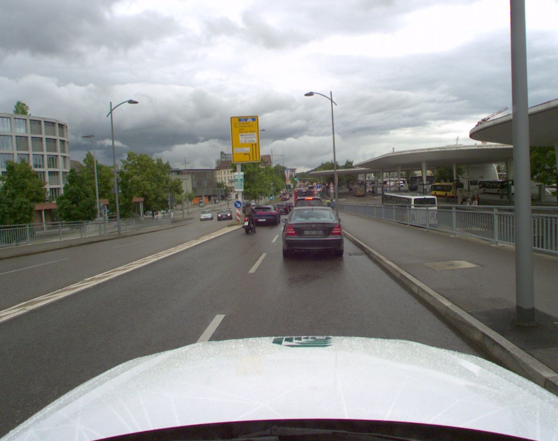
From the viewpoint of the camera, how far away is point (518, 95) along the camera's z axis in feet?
11.4

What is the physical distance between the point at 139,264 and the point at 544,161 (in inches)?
1488

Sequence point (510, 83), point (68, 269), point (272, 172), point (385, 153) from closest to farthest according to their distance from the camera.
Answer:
point (510, 83), point (68, 269), point (385, 153), point (272, 172)

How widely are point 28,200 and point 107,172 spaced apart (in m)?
44.7

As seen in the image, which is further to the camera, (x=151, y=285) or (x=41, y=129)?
(x=41, y=129)

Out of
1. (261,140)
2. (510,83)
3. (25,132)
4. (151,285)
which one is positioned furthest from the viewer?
(25,132)

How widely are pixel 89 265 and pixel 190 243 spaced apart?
4.34 m

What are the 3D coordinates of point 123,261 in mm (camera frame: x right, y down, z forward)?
(-4461, 1157, 10764)

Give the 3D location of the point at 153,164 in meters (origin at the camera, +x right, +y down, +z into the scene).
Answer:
(-20.42, -9.26, 59.91)

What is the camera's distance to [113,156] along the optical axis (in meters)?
23.7

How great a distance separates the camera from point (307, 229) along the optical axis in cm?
932

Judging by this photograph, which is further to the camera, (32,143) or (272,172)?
(32,143)

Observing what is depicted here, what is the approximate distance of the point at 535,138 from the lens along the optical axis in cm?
1939

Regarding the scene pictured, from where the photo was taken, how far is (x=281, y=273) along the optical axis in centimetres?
783

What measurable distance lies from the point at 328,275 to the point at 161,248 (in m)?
8.44

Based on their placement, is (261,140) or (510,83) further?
(261,140)

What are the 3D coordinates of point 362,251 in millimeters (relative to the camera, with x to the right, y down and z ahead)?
(2504, 900, 10621)

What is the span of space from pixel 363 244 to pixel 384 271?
126 inches

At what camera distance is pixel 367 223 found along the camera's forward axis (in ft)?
65.8

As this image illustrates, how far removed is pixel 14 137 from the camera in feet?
249

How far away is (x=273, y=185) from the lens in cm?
6911

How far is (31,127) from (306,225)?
88840 mm

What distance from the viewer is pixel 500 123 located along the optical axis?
56.2 feet
